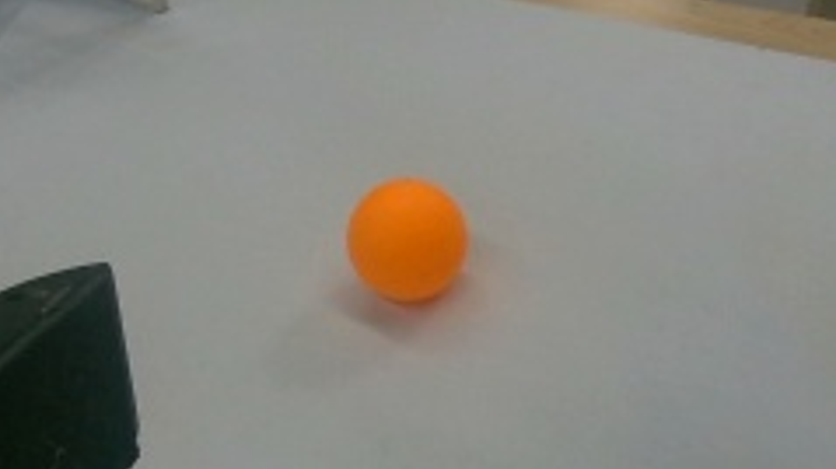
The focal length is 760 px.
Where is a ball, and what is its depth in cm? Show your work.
Position in the image: (407, 236)
Edge pixels: (407, 180), (407, 306)
Apparent size = 306 - 180 = 126 px
Physical size ≈ 4.1 cm
Distance = focal length · physical size / apparent size = 760 · 4.1 / 126 = 24.7 cm
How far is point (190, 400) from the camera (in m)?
0.236
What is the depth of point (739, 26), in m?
0.450
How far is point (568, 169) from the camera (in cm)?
31.7
